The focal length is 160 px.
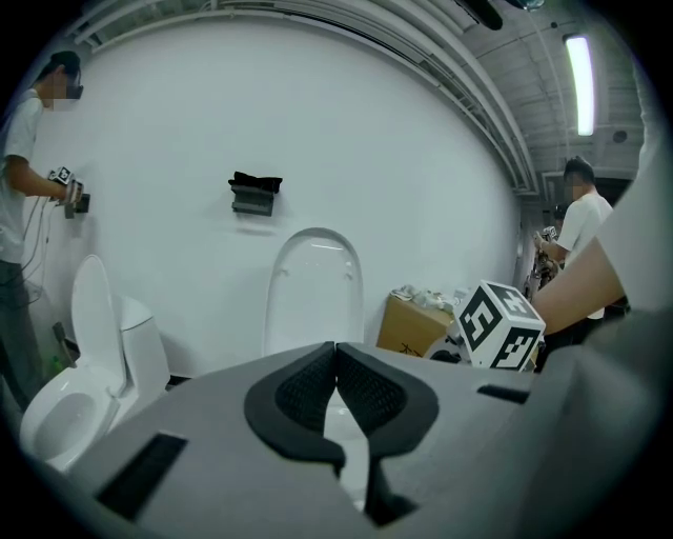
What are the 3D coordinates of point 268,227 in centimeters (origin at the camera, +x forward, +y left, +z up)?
(67.8, 29.8, 17.3)

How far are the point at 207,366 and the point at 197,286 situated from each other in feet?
1.534

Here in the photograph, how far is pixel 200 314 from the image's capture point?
0.616 m

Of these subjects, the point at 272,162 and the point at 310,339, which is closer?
the point at 310,339

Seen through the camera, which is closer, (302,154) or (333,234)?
(333,234)

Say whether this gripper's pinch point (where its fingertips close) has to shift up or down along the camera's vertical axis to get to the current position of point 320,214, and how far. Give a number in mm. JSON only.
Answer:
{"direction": "up", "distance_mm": 307}

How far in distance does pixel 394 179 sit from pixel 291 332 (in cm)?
99.3

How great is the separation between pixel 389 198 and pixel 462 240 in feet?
3.073

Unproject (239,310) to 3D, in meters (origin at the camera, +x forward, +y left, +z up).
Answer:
(0.683, 0.458, -0.212)

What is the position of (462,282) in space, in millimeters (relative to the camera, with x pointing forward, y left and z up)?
(1333, -1277, -166)

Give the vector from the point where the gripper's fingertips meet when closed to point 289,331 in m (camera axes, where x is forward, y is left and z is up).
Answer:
(0.448, 0.175, -0.190)

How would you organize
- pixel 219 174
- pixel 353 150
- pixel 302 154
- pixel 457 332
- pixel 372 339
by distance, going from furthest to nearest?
pixel 372 339, pixel 353 150, pixel 302 154, pixel 219 174, pixel 457 332

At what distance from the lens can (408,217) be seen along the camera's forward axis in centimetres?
94.5

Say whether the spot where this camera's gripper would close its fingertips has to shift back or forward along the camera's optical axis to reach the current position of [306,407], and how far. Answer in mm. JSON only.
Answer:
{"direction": "back", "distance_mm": 44}

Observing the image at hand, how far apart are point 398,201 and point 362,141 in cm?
41.3

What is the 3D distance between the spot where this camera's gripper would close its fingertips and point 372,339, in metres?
1.041

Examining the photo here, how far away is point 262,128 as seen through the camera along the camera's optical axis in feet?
1.905

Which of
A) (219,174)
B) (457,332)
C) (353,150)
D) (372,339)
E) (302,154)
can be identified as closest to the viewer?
(457,332)

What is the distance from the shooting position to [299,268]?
57.7cm

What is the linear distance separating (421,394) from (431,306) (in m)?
1.002

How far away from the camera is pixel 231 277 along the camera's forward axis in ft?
2.139

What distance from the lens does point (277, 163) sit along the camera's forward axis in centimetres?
64.0

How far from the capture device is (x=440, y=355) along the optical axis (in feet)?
0.617

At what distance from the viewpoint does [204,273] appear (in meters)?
0.604

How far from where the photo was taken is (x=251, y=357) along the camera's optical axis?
28.89 inches

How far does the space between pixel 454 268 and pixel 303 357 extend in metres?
1.603

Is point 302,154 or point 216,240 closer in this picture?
point 216,240
